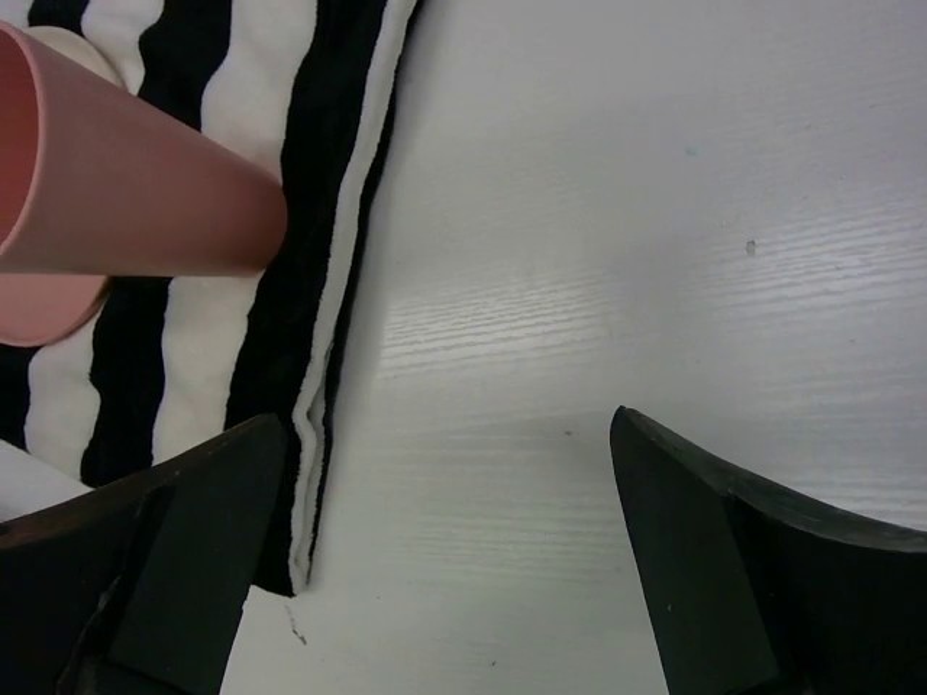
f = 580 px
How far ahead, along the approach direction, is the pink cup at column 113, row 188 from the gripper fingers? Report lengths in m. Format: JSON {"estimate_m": 0.095}
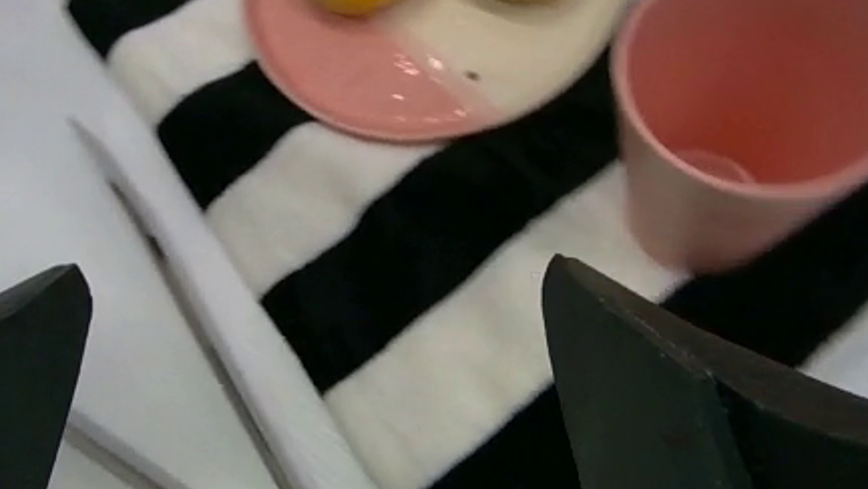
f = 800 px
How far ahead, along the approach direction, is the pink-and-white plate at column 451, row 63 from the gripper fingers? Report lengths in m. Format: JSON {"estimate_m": 0.221}
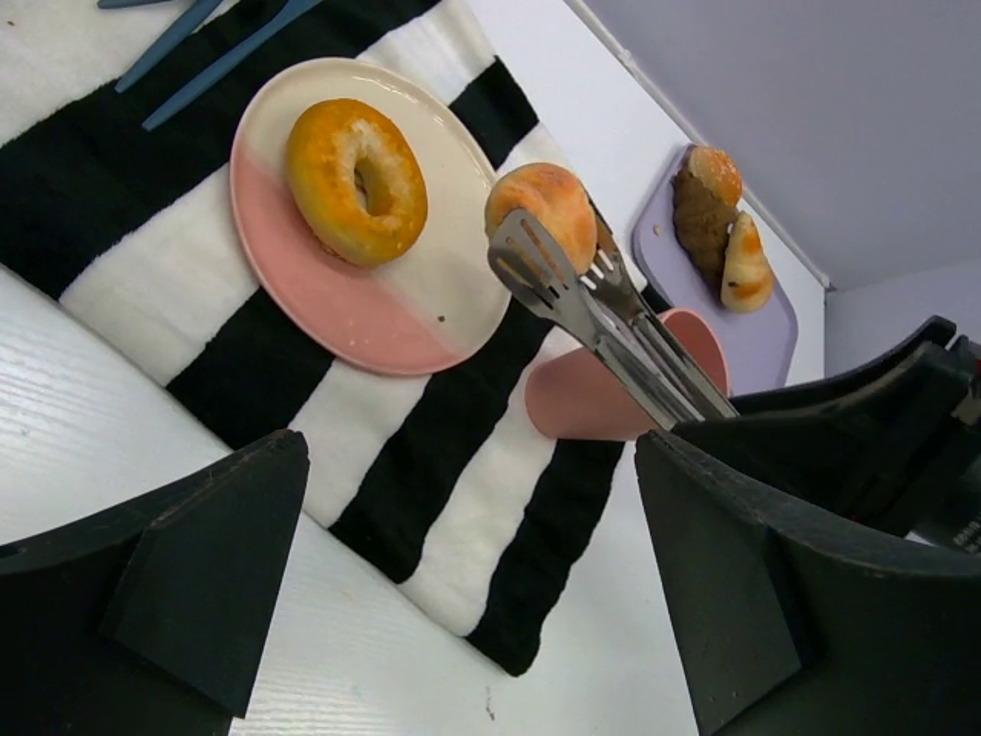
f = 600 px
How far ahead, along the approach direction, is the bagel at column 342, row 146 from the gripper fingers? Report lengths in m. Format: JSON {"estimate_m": 0.229}
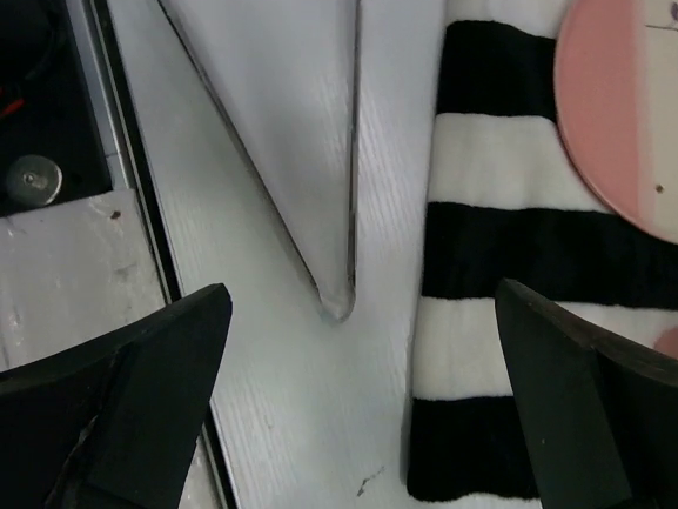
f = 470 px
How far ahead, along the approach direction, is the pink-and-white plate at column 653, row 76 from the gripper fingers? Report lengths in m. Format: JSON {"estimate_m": 0.194}
